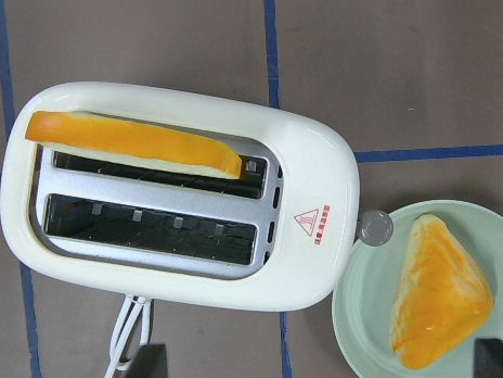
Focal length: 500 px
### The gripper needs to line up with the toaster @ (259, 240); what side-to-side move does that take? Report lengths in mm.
That's 25 mm left.

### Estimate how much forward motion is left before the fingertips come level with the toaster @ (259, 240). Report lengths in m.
About 0.155 m along the axis.

